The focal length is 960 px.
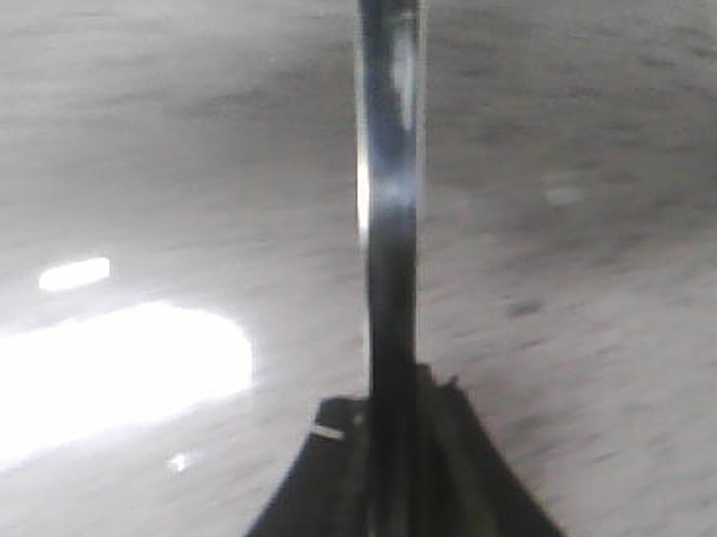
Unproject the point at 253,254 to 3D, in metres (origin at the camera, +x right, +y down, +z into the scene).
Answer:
(-0.020, -0.003, 0.187)

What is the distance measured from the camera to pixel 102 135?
179 millimetres

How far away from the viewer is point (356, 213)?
0.186 metres

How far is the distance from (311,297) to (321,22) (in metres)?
0.053

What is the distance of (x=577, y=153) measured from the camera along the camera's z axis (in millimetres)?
187

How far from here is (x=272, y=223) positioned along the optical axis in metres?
0.186

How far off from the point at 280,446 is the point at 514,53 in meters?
0.090

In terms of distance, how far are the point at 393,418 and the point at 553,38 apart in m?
0.100

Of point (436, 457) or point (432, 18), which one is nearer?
point (436, 457)

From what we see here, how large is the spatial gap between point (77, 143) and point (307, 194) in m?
0.044

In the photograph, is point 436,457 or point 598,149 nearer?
point 436,457

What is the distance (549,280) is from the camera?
7.56 inches

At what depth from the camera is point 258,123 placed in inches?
7.15

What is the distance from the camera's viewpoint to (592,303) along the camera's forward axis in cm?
19.4

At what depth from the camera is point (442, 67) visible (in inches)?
7.11

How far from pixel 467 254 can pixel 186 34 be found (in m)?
0.069

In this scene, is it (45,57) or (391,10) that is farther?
(45,57)

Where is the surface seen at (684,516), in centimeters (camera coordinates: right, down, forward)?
(6.8, 5.1, 20.3)

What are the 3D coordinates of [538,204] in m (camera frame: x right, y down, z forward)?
(0.035, -0.013, 0.188)

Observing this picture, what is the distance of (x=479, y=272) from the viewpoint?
0.627ft

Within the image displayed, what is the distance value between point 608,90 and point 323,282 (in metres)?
0.067
